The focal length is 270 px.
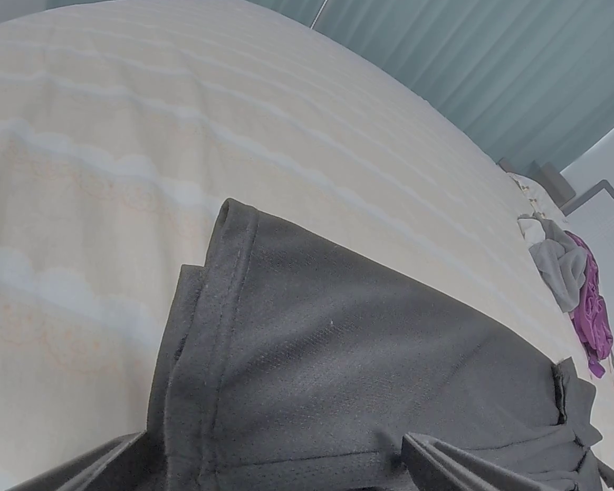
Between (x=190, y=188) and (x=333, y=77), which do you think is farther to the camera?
(x=333, y=77)

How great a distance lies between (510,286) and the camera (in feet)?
1.081

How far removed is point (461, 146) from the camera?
78.4 centimetres

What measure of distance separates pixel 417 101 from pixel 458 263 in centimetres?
84.2

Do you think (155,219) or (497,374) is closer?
(155,219)

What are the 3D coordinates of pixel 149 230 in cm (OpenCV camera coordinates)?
(-7.2, -0.9, 11.6)

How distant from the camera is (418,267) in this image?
214mm

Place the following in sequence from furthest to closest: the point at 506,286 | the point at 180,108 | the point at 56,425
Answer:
1. the point at 506,286
2. the point at 180,108
3. the point at 56,425

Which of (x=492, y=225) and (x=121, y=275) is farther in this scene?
(x=492, y=225)

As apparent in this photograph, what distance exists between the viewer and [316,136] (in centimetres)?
26.4

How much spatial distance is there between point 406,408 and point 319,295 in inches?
3.15

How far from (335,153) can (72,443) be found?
0.896ft

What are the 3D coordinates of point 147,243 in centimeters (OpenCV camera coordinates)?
(-7.1, -0.3, 11.1)

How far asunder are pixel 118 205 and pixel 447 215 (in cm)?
33.4

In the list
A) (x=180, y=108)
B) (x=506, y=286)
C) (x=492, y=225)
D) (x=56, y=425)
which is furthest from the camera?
(x=492, y=225)

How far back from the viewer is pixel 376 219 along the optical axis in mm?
224

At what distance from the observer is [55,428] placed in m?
0.052

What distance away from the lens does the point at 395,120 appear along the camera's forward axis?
0.487m

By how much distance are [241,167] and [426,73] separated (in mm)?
1603

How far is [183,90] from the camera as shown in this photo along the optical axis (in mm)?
210

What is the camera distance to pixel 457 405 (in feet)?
0.497

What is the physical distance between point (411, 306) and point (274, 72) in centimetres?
33.0

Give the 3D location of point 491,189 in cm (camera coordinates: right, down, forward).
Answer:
(47.6, -16.4, 65.5)
